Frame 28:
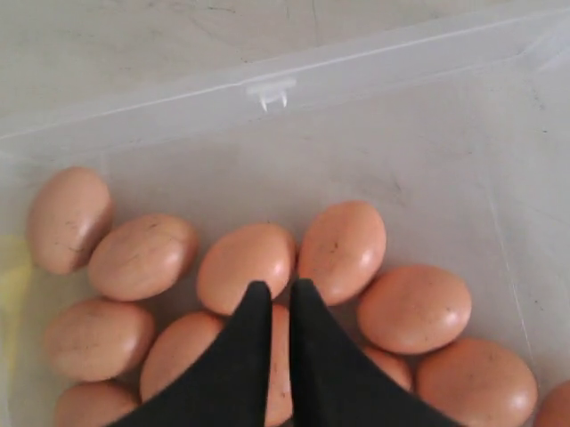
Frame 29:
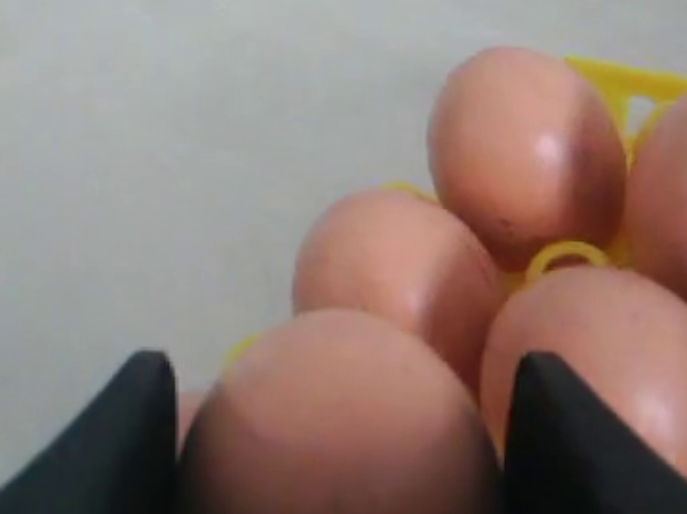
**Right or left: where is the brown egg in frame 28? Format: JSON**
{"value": "left"}

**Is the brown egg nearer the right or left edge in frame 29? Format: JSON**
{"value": "right"}

